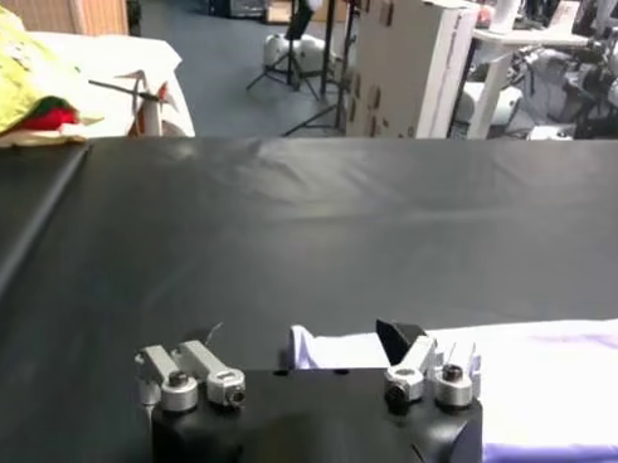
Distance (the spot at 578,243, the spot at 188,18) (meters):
5.95
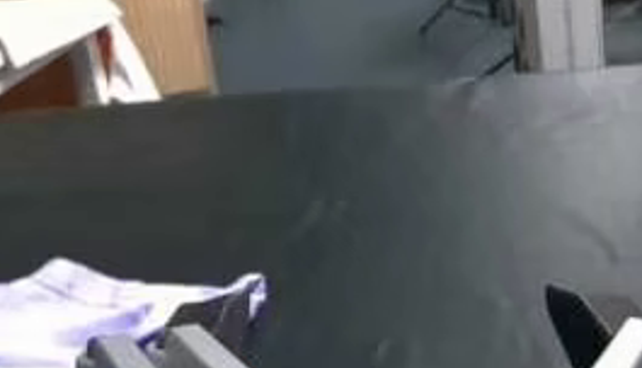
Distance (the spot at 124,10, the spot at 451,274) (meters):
2.40
